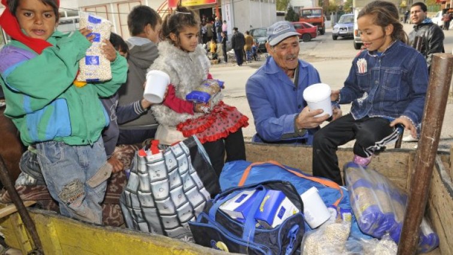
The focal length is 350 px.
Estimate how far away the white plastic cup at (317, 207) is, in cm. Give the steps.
Opposite edges: (304, 192), (322, 224)
Physical span ≈ 22.3 cm
Apparent span = √((322 - 304)² + (224 - 192)²) = 37 px
Distance from the camera = focal length · physical span / apparent span = 350 · 22.3 / 37 = 210.9 cm
